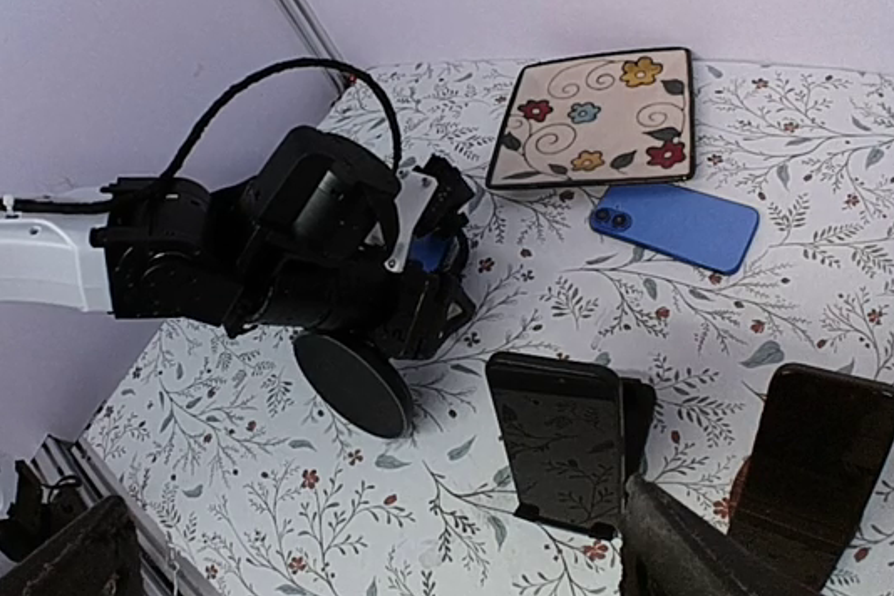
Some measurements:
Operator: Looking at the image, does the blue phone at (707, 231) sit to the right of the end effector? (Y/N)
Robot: Y
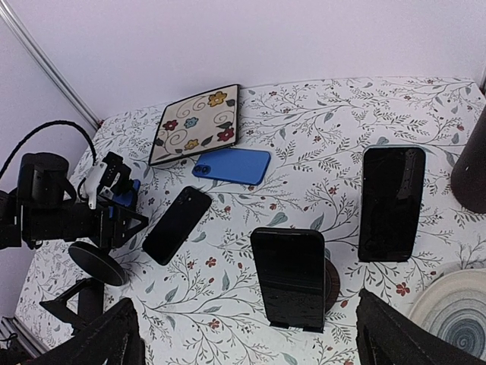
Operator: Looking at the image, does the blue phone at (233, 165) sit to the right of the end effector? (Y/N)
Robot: N
